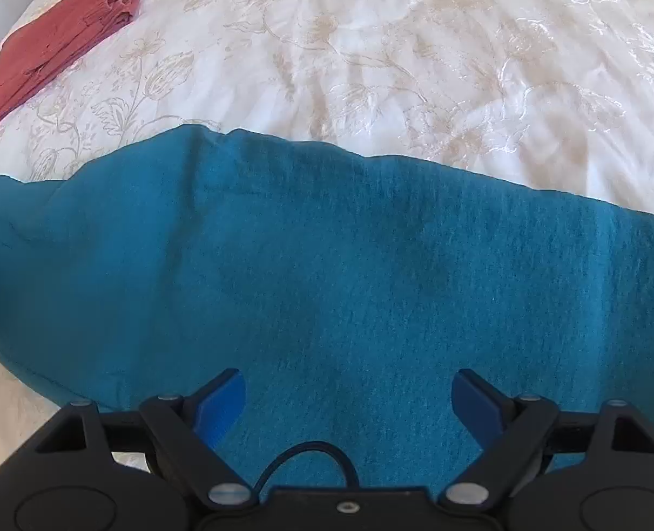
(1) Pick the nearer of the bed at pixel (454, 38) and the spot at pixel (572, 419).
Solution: spot at pixel (572, 419)
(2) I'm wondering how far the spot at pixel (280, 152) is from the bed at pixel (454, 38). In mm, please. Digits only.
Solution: 185
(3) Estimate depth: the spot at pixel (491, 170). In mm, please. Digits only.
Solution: 248
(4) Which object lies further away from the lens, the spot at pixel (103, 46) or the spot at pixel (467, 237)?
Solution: spot at pixel (103, 46)
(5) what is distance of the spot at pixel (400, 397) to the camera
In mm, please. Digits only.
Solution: 208
